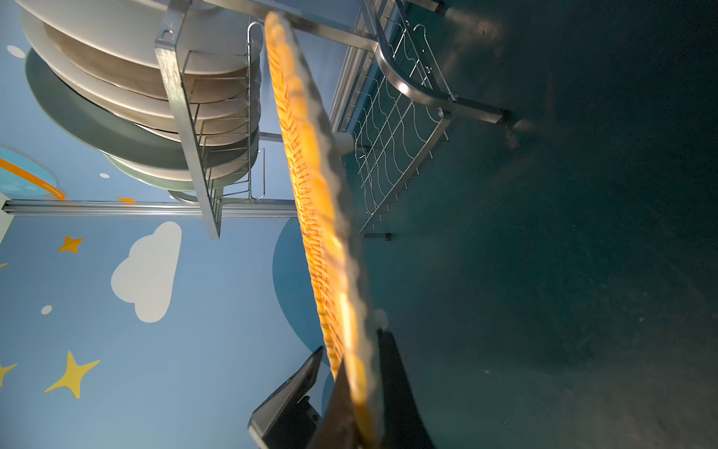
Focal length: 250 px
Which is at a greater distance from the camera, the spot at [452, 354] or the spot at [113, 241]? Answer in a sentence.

Of the spot at [452, 354] and the spot at [113, 241], the more remote from the camera is the spot at [113, 241].

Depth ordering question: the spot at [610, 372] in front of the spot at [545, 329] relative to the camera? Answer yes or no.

Yes

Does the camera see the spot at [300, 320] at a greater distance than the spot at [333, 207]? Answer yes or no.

Yes

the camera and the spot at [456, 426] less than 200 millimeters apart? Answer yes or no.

No

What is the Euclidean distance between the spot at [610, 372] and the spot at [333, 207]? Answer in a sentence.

A straight line from the spot at [610, 372] to the spot at [333, 207] would be 276 millimeters long.

